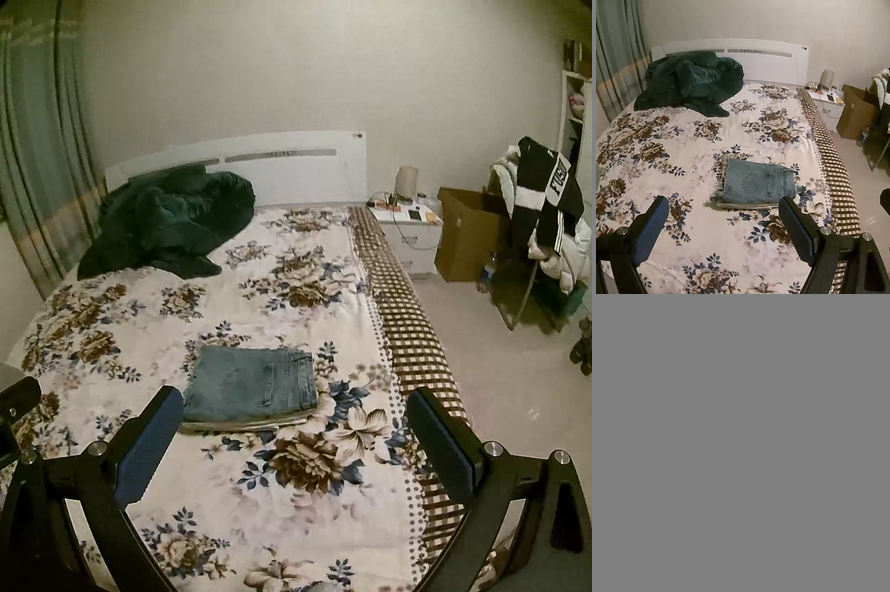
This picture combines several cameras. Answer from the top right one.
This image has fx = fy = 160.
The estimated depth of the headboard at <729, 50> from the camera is 1681 mm.
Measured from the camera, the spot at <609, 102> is 1213 mm away.
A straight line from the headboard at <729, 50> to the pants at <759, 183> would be 1639 mm long.
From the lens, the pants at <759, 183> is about 733 mm away.
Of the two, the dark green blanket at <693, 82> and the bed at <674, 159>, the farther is the dark green blanket.
